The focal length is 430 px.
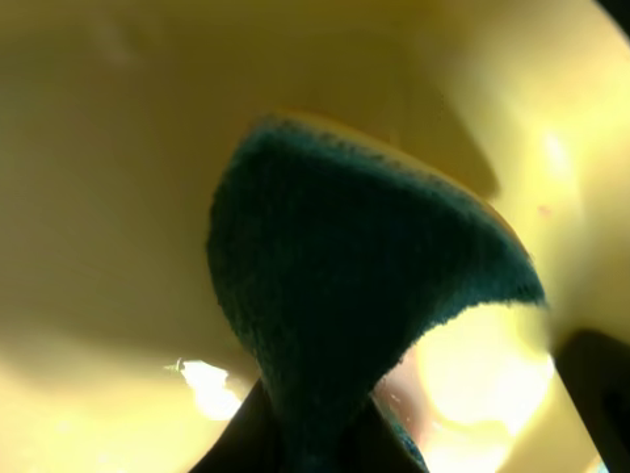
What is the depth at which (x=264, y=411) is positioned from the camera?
77 mm

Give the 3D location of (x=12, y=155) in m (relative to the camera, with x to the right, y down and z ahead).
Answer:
(-0.049, -0.013, 0.067)

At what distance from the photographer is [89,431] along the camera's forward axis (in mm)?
90

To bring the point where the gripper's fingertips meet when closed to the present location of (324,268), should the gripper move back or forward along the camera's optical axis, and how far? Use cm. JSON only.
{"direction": "back", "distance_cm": 3.0}

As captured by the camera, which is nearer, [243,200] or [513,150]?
[243,200]

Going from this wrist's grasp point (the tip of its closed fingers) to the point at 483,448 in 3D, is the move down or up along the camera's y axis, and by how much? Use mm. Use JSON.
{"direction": "down", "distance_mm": 33}

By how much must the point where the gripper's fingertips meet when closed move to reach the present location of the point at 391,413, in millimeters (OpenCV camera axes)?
(23, 14, 21)

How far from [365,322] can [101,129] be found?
5.3 centimetres

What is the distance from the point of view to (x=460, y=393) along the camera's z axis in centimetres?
12.1

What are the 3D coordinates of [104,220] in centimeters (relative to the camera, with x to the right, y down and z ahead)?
(-3.8, -0.3, 7.5)

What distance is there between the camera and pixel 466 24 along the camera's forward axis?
2.98 inches

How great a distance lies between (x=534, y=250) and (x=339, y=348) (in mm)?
66

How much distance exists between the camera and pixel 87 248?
7.5cm

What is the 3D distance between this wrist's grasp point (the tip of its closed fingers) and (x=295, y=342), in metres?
0.03

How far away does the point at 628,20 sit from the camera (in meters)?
0.09

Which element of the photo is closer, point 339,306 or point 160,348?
point 339,306

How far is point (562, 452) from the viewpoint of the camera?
131 millimetres

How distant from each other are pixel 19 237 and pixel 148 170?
0.03 m

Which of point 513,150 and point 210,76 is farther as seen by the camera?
point 513,150

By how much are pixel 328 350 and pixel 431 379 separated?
2.41 inches

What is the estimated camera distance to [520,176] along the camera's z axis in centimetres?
9.5

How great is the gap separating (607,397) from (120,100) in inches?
5.23

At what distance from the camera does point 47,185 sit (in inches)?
2.78

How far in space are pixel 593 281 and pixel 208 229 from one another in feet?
0.33

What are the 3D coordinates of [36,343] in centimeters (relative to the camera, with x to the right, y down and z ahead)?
(-5.3, 2.0, 8.0)
